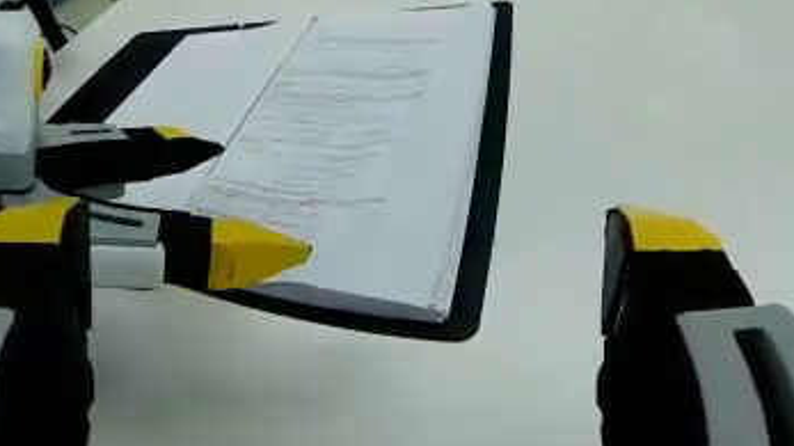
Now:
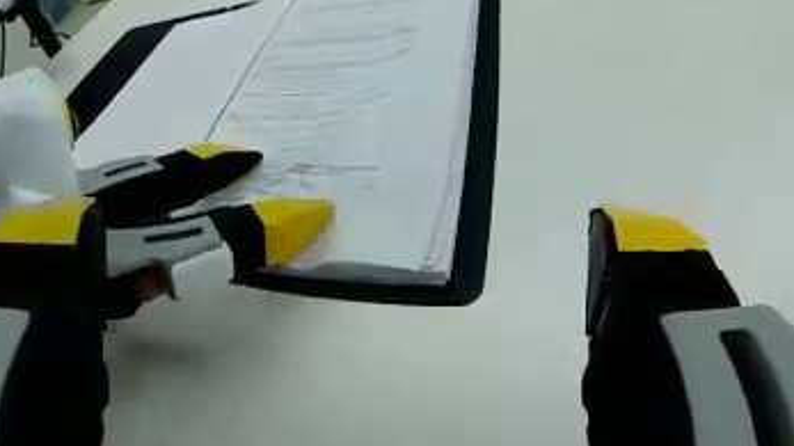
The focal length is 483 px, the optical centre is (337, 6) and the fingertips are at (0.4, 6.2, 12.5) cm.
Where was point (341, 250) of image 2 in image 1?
[348, 281]
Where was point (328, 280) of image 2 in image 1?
[333, 309]
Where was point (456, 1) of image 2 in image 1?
[469, 47]
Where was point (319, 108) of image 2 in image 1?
[330, 139]
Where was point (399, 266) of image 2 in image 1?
[405, 301]
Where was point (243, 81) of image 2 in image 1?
[257, 103]
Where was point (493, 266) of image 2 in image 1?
[490, 304]
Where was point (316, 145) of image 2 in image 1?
[326, 174]
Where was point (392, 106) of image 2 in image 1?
[402, 145]
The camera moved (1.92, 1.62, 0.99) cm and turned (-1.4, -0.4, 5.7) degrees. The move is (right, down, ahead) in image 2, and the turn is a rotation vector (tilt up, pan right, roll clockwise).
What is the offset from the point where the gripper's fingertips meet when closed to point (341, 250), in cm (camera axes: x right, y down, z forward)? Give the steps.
Same point in image 1: (348, 281)
Lens distortion: too large to triangulate
Depth by eye: about 21.0 cm
Right of the camera: about 0.2 cm
Down from the camera: about 11.7 cm
From the fingertips = (right, down, depth) - fingertips = (0.2, 11.7, 21.0) - (0.4, 6.2, 12.5) = (-0.2, 5.5, 8.5) cm
Between the fingers? no
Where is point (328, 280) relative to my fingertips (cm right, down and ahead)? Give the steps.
Same point in image 1: (333, 309)
Lens distortion: too large to triangulate
Depth by eye: about 21.0 cm
Right of the camera: about -0.5 cm
Down from the camera: about 13.4 cm
From the fingertips = (right, down, depth) - fingertips = (-0.5, 13.4, 21.0) - (0.4, 6.2, 12.5) = (-0.9, 7.2, 8.5) cm
Between the fingers? no
